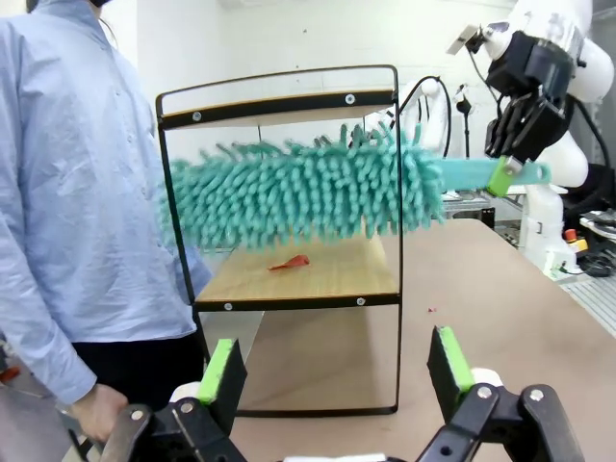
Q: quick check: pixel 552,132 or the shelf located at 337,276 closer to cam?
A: Pixel 552,132
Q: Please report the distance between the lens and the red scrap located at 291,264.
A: 40.0 centimeters
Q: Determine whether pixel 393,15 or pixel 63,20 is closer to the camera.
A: Pixel 63,20
